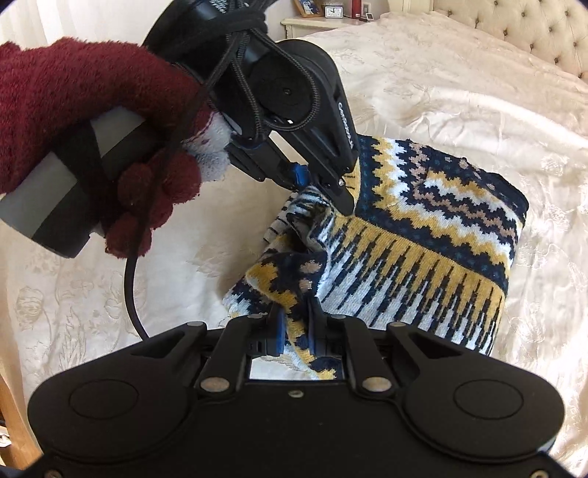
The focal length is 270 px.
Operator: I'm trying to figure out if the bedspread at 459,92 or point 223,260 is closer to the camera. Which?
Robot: point 223,260
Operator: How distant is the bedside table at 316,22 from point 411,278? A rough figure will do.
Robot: 62 inches
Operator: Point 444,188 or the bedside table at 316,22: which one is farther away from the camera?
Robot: the bedside table at 316,22
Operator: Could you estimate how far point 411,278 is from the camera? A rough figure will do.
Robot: 8 inches
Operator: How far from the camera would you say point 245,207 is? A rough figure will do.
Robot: 11 inches
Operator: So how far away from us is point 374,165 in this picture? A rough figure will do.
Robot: 10 inches
